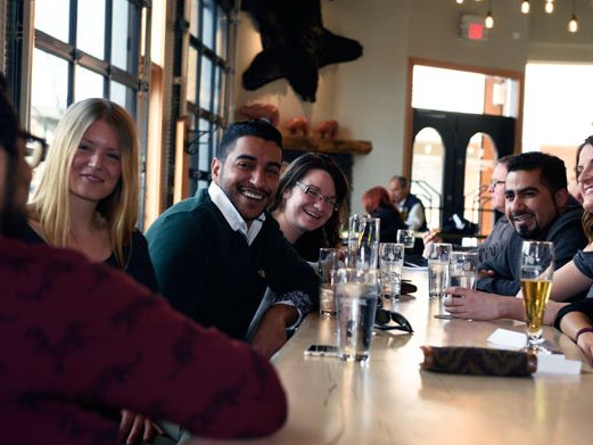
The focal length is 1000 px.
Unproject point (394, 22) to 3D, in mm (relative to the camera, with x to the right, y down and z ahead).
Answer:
(1163, -2378, 11873)

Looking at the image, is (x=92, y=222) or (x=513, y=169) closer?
(x=92, y=222)

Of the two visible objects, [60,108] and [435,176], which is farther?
[435,176]

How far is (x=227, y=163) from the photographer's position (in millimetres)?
3277

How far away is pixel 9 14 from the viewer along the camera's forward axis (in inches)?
175

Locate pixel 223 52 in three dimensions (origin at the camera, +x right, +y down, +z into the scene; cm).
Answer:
(-75, -174, 1033)

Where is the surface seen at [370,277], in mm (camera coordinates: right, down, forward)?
(128, 95, 1726)

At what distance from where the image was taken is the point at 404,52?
11.9 metres

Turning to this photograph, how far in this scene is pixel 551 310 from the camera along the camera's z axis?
261cm

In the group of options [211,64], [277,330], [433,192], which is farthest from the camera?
[433,192]

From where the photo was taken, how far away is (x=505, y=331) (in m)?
2.10

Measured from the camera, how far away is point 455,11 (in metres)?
12.4

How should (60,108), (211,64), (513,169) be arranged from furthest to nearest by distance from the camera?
(211,64), (60,108), (513,169)

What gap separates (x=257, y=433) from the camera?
110 cm

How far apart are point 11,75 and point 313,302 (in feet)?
7.50

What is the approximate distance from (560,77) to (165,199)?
27.5ft

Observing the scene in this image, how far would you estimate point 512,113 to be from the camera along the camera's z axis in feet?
42.5

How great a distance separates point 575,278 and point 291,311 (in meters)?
1.04

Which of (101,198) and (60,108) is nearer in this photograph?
(101,198)

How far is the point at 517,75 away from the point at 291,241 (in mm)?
9459

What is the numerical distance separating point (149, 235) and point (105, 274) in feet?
6.22

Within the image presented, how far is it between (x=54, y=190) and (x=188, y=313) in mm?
514

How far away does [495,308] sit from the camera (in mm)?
2392
